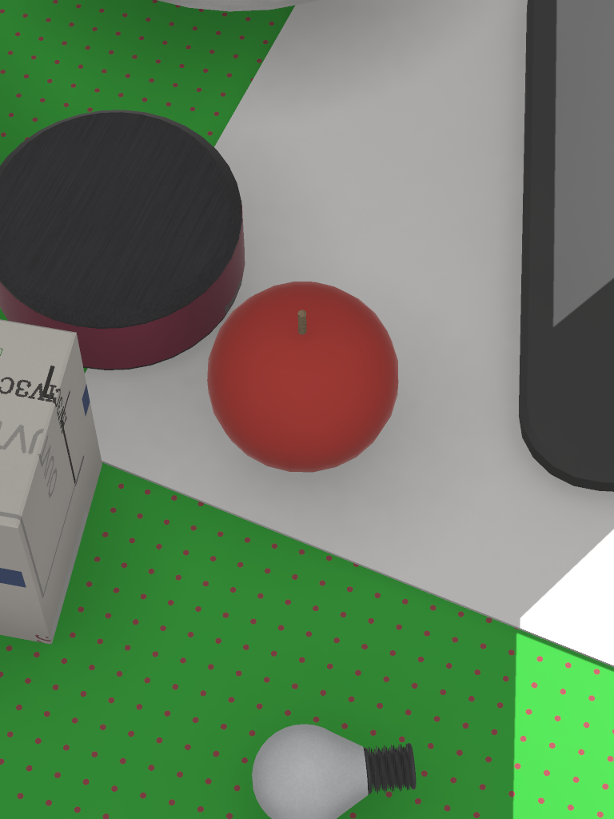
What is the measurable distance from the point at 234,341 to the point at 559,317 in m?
0.115

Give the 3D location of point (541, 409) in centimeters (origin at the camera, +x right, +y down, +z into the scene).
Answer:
(7.5, 0.0, 66.7)

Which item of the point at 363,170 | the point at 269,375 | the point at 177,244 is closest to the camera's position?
the point at 269,375

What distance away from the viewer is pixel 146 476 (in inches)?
26.27

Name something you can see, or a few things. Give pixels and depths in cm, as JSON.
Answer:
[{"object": "can", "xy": [120, 236], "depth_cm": 67.0}]

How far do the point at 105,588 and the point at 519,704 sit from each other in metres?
0.132

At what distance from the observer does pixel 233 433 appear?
64.2cm

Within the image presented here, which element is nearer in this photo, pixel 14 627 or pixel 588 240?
pixel 14 627

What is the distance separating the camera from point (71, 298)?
2.160 feet

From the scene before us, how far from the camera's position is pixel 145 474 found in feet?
2.190

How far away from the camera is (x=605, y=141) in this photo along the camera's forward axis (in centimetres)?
71.8

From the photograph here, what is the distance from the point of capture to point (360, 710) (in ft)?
2.066

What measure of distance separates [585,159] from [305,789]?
0.814ft

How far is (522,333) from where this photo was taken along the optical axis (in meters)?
0.683

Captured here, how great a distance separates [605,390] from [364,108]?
0.142m

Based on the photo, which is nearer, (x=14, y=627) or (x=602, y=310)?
(x=14, y=627)

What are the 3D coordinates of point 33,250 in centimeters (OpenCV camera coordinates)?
(-8.7, -5.1, 66.7)

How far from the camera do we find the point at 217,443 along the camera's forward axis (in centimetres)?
67.3
